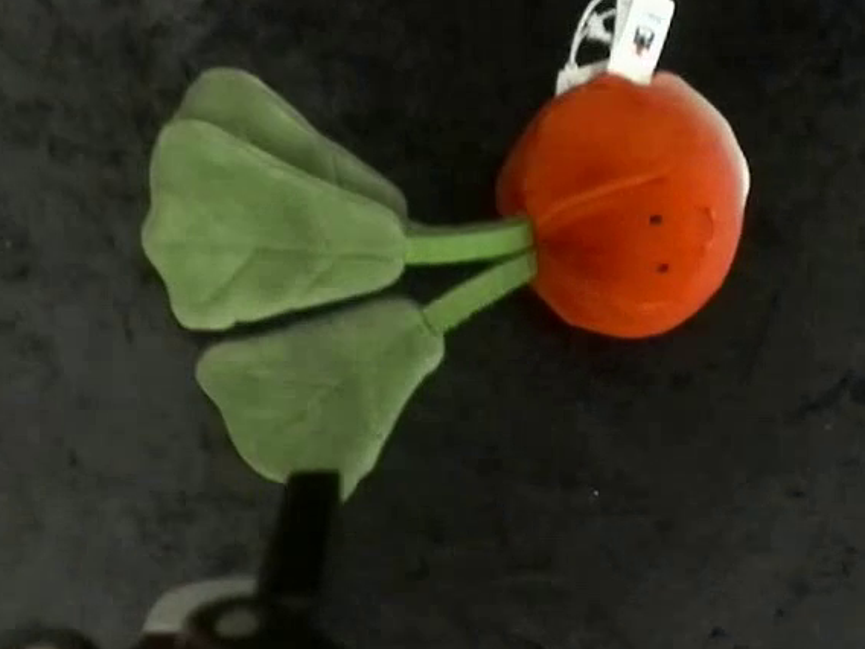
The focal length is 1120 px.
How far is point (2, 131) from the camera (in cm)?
34.9
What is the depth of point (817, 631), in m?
0.422
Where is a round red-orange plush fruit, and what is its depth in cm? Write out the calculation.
Pixel: (622, 175)
Edges: (576, 89), (684, 319)
Size in the image = √((684 − 576)² + (319 − 89)²) = 254 px
Real size ≈ 7.6 cm
Distance = focal length × real size ÷ size in the image = 1120 × 7.6 ÷ 254 = 33.5 cm
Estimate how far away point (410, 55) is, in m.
0.370
